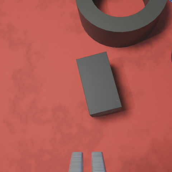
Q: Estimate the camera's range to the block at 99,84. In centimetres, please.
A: ~23.9 cm.
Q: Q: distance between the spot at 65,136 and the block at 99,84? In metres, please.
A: ~0.086 m.
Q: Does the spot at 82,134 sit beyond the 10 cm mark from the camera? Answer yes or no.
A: Yes.
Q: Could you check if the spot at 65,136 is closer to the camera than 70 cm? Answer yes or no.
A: Yes.
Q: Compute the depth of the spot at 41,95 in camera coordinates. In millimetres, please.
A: ~288 mm.
